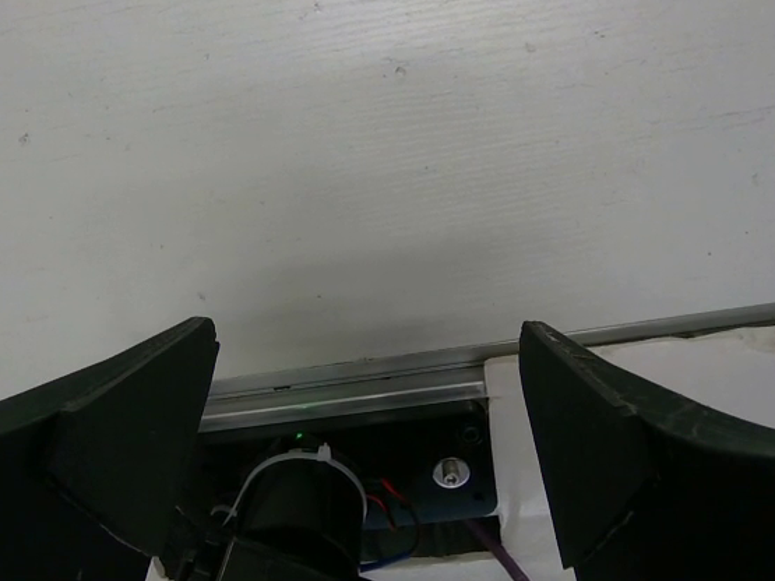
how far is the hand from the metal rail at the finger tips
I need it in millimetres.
142
